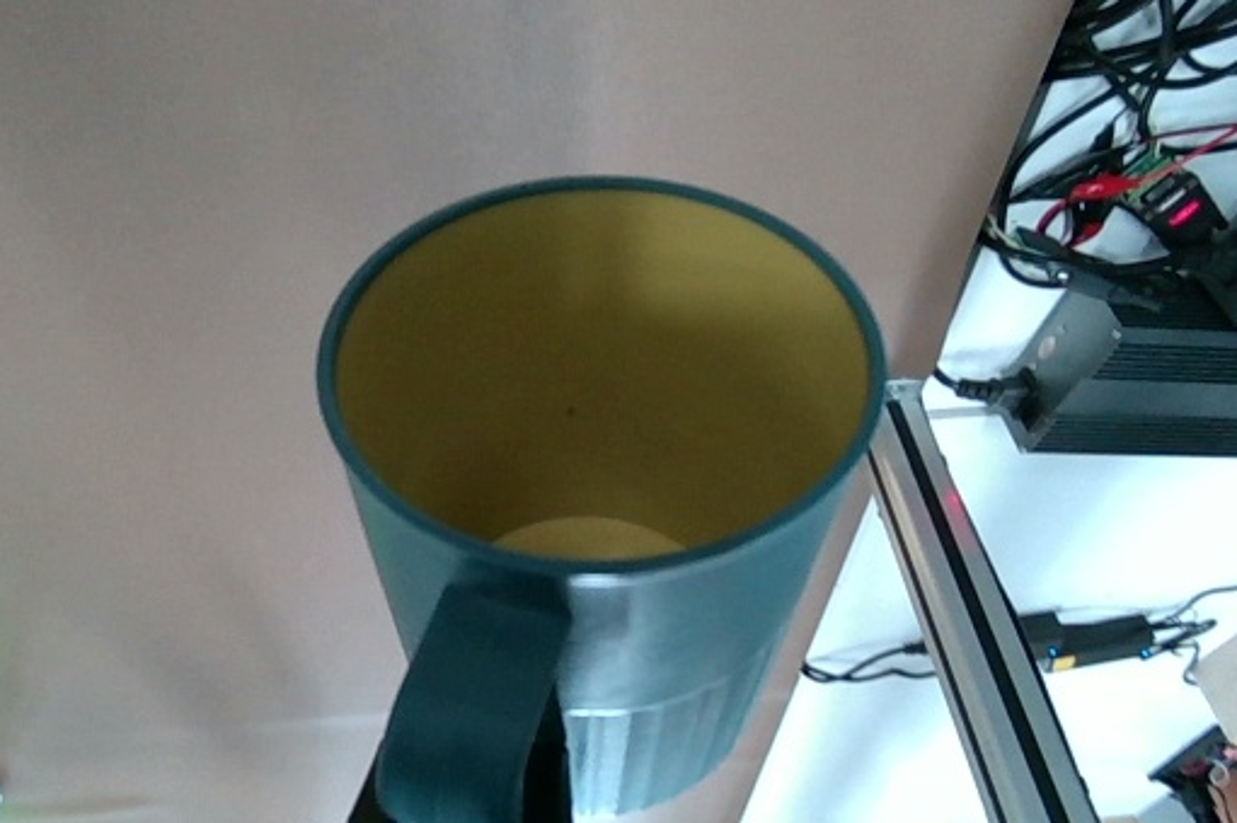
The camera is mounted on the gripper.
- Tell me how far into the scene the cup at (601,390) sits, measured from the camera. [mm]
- Around 191 mm.
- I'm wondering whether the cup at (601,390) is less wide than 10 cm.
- Yes.
